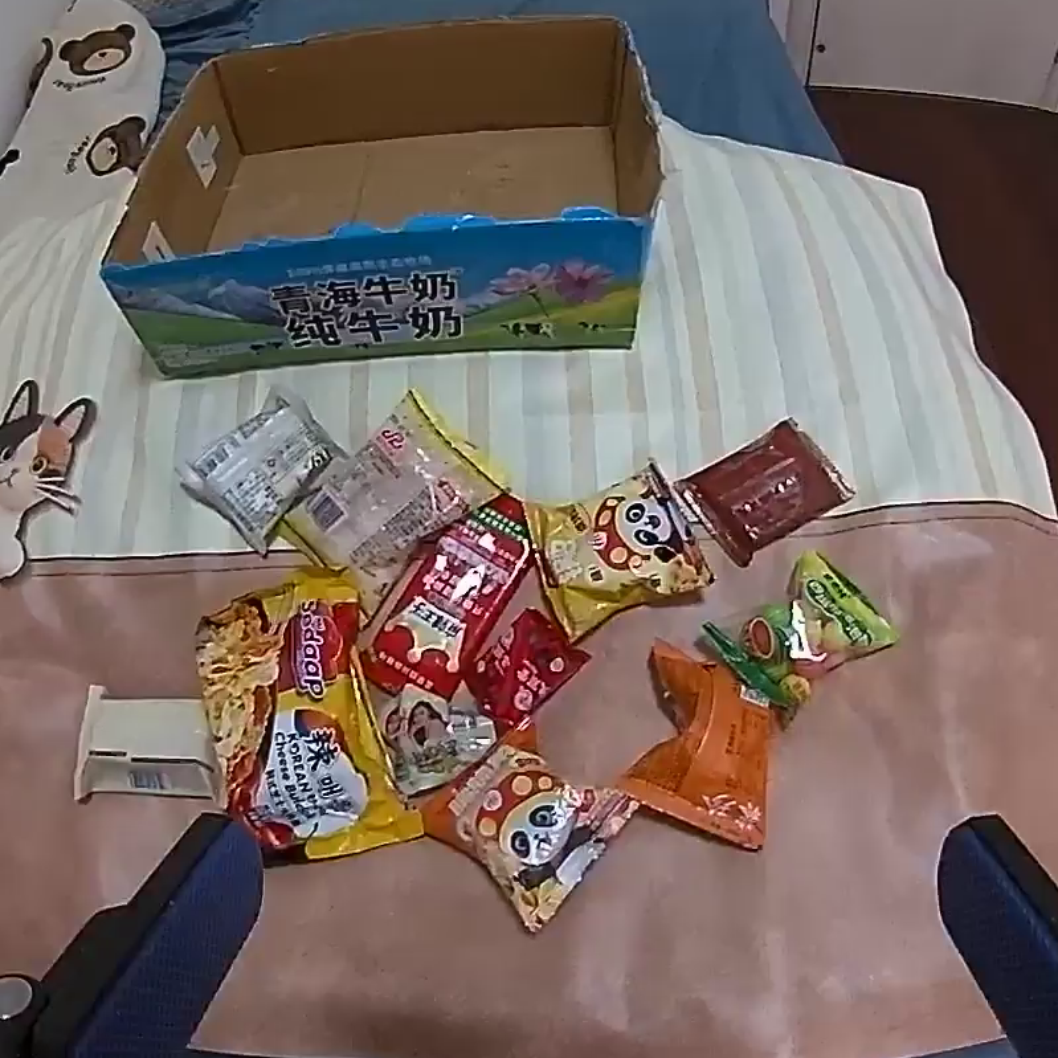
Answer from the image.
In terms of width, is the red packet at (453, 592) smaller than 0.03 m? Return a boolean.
false
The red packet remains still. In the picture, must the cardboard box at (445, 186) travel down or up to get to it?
down
